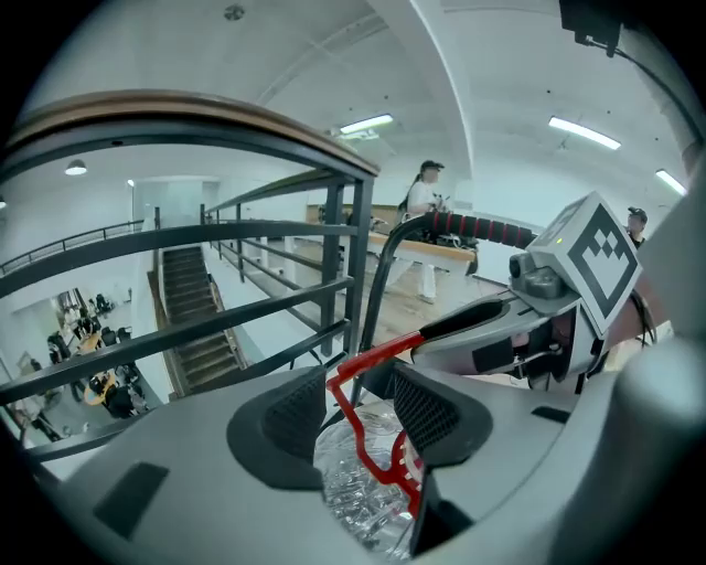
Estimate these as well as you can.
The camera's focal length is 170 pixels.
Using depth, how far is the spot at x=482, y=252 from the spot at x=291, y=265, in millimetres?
4019 millimetres
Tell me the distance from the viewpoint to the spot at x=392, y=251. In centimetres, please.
34.7 centimetres
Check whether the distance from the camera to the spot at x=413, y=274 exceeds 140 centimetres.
Yes
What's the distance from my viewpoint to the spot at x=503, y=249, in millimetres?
3035 millimetres
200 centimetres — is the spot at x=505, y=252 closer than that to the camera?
No
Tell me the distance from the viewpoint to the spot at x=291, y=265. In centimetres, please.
126.6 centimetres
